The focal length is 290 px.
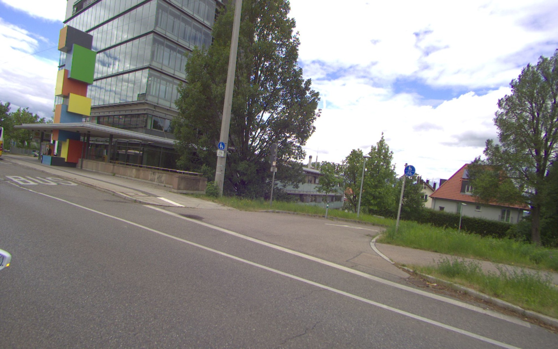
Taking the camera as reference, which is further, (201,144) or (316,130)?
(316,130)

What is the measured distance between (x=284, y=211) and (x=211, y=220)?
208 inches

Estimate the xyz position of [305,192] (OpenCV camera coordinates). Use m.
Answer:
(4.35, 1.64, 49.32)

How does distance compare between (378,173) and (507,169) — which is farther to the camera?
(507,169)

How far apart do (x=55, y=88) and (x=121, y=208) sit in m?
25.1

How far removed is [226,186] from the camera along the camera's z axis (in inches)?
717

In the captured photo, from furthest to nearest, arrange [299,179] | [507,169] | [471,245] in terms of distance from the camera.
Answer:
[507,169], [299,179], [471,245]

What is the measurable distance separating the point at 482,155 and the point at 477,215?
16078 millimetres

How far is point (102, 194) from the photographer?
12.3 metres

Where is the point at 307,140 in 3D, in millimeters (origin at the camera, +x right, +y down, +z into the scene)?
(2062, -3009, 21541)

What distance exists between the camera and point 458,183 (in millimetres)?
47962

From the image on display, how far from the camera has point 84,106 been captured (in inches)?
1058

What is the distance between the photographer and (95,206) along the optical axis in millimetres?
9300

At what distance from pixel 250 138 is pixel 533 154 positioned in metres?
30.6

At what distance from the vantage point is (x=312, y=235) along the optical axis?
30.9 feet

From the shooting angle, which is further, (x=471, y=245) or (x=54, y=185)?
(x=54, y=185)

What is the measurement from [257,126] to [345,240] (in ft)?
36.5

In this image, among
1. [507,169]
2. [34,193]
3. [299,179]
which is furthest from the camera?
[507,169]

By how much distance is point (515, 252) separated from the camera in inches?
349

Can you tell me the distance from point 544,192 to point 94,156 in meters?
43.0

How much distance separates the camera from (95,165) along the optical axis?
24.6m

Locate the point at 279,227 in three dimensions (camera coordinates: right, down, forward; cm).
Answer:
(-3, 151, 997)

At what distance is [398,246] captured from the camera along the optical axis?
9588 millimetres
